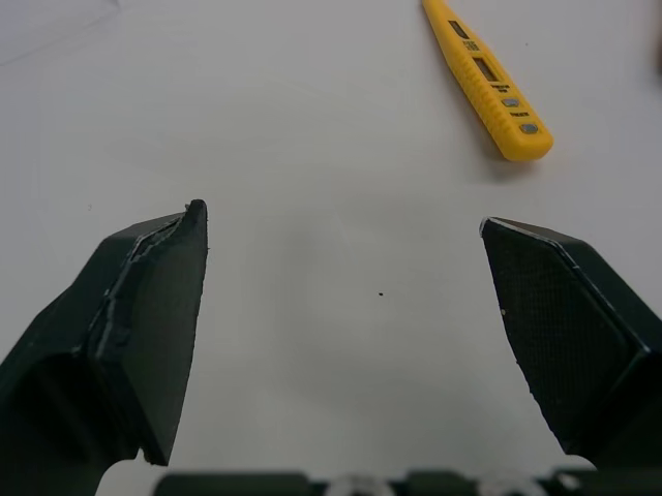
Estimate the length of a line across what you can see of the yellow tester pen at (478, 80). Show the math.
True span ≈ 2.1 cm
Endpoints: (463, 91), (501, 66)
Span in the image = √((501 - 463)² + (91 - 66)²) = 45 px
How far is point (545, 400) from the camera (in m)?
0.074
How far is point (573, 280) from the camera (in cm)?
6.5
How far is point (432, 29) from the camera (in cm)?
22.8
